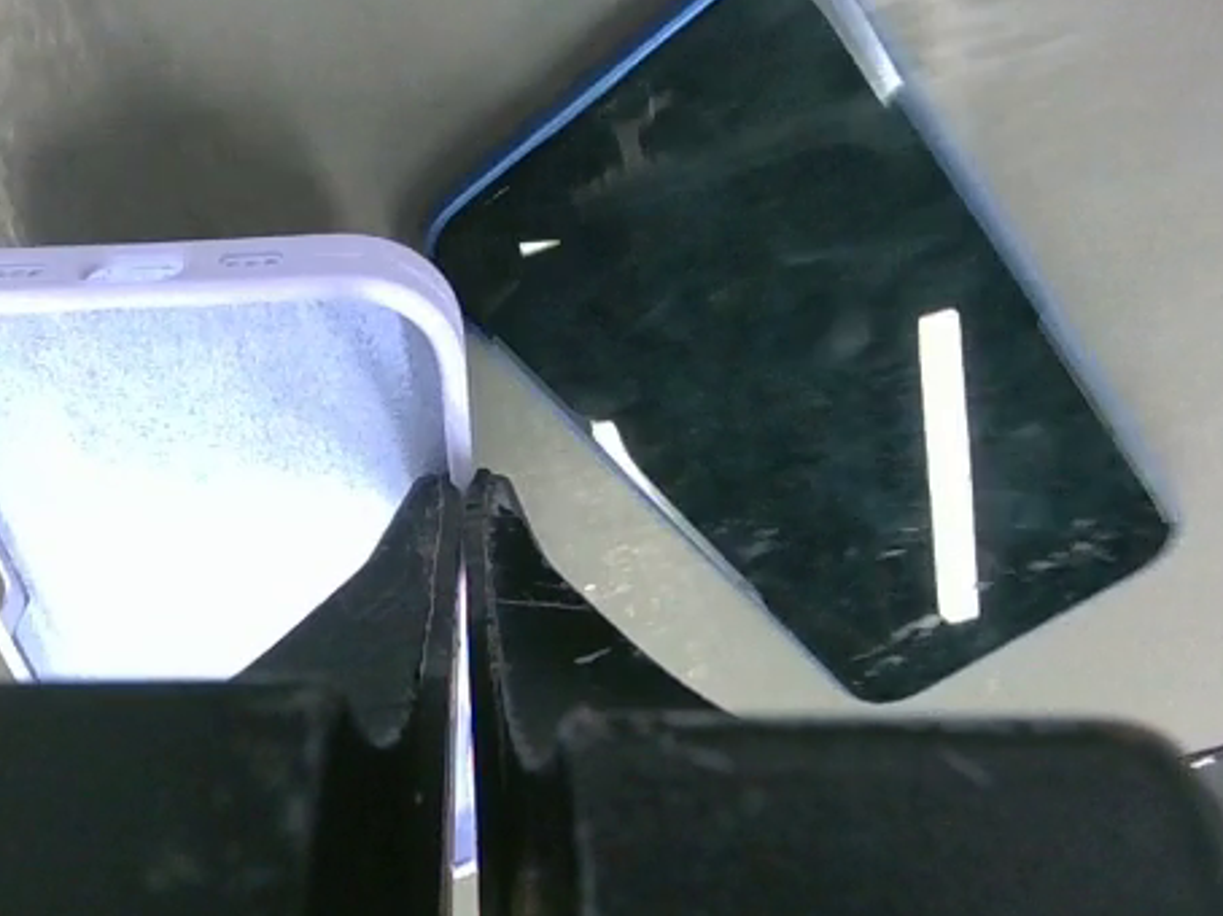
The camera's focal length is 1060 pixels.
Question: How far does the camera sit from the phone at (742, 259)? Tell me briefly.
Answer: I'd estimate 158mm.

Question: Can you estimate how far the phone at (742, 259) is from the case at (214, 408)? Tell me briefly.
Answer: It comes to 81mm.

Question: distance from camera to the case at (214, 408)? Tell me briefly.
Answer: About 150mm from the camera.

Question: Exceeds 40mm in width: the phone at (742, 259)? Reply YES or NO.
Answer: YES

